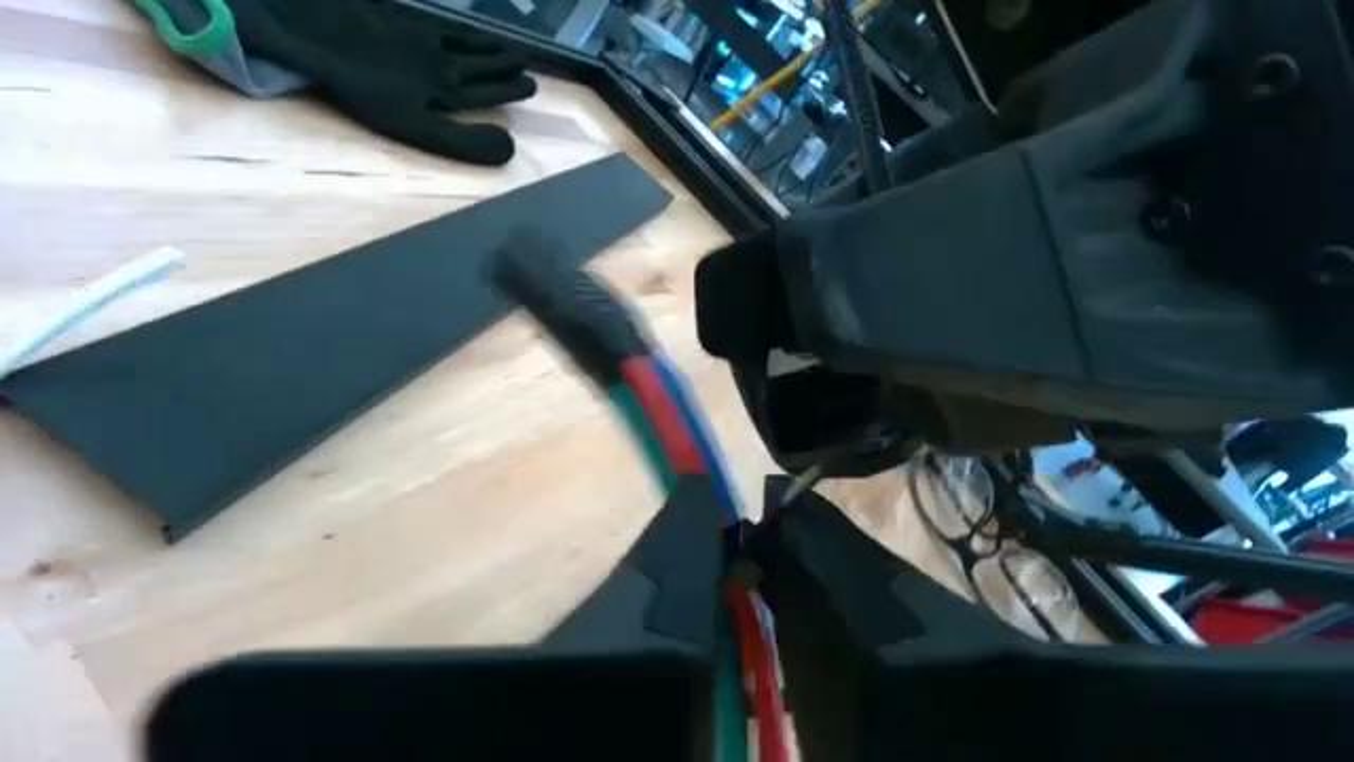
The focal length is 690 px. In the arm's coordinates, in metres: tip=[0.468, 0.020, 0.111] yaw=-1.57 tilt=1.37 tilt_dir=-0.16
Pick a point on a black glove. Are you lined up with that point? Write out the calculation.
Black glove: at (403, 75)
Where the gripper would land, going straight down: (745, 507)
Error right in the image ≈ -0.128 m
Error up in the image ≈ 0.294 m
Image right, in the arm's axes = (cos(yaw), sin(yaw)) = (cos(-1.57), sin(-1.57)) = (0.001, -1.000)
Image up, in the arm's axes = (-sin(yaw), cos(yaw)) = (1.000, 0.001)
Move = error right · image right + error up · image up = -0.128 · (0.001, -1.000) + 0.294 · (1.000, 0.001) = (0.294, 0.128) m
New position = tip + move = (0.468, 0.020) + (0.294, 0.128) = (0.762, 0.148) m
Distance to move = √(0.294² + 0.128²) = 0.321 m
Lined up (within 0.02 m)? 0.321 ≥ 0.02, so no
